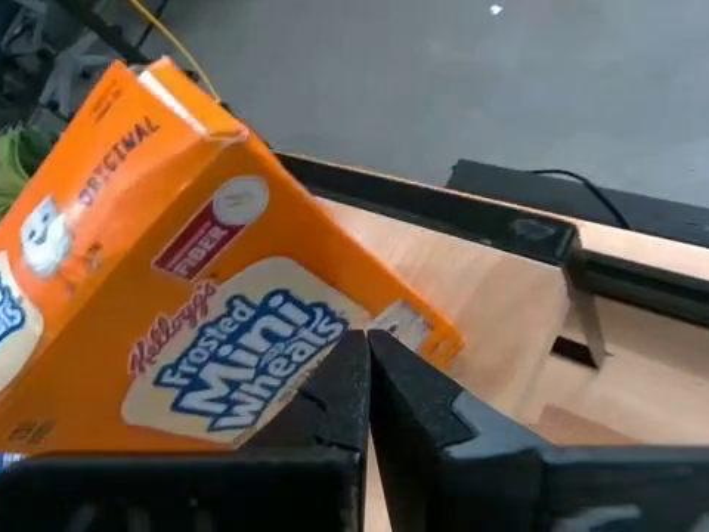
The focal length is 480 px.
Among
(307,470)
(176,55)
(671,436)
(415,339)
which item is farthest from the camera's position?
(176,55)

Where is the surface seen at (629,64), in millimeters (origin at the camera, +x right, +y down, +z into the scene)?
(695, -511, 1259)

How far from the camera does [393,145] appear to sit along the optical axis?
5.001 ft

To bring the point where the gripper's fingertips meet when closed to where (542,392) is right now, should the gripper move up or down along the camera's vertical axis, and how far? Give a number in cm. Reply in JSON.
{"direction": "down", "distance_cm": 5.5}

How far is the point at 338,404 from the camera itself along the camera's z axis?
0.070 meters

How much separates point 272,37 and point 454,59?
92.9 cm

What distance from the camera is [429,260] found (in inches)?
7.36

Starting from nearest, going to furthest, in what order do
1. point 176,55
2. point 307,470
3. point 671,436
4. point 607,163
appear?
point 307,470 < point 671,436 < point 607,163 < point 176,55

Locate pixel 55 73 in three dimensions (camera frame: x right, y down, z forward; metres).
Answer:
(-1.776, -1.144, 2.712)

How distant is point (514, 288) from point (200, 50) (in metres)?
2.554

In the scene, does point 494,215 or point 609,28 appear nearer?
point 494,215

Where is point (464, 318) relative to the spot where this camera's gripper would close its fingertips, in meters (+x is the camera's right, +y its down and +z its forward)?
(0.035, -0.001, 0.063)

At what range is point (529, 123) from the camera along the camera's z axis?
52.43 inches

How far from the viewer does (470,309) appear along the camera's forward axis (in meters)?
0.173

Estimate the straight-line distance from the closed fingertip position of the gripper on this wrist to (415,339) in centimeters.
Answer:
3.7

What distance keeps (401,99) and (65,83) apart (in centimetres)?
219.9

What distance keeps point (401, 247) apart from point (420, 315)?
0.060 metres

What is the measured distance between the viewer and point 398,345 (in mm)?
97

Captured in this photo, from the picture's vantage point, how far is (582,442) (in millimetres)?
270

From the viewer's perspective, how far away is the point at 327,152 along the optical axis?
1.652m

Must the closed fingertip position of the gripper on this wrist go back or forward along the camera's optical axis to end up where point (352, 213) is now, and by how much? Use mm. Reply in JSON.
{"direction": "forward", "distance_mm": 99}

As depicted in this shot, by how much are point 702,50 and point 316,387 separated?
4.870 feet

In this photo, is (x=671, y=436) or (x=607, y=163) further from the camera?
(x=607, y=163)

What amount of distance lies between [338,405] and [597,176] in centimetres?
128.5

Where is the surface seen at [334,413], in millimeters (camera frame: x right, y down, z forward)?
(-3, 21, 67)

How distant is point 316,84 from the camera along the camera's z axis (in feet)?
5.952

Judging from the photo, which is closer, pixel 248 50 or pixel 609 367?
pixel 609 367
